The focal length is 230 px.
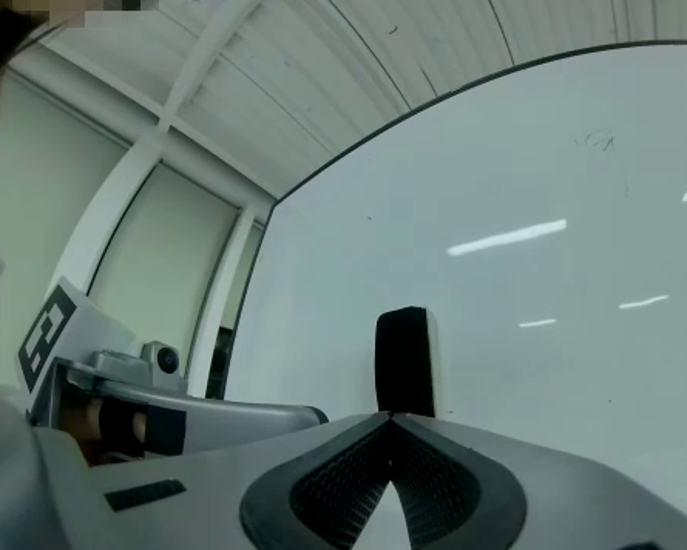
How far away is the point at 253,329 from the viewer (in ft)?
1.592

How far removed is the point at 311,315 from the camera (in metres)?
0.355

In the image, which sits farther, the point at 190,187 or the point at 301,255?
the point at 190,187

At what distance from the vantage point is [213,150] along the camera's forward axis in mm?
1588

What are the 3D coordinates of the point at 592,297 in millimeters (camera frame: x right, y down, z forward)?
(184, 13, 114)

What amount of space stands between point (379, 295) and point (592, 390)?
226 mm

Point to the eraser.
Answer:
(403, 360)

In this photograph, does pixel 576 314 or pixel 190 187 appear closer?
pixel 576 314

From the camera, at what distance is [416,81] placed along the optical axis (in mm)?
1050

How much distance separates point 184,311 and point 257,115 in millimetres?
1444

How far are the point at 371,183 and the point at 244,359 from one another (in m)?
0.429

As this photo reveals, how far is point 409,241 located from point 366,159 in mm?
258

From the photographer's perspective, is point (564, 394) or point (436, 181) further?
point (436, 181)

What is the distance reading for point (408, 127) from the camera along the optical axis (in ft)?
1.313

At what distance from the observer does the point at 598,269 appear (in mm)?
116

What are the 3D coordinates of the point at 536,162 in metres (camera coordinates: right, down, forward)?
(0.204, -0.130, 0.190)

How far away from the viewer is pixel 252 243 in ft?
6.676

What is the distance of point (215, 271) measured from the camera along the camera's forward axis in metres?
1.849
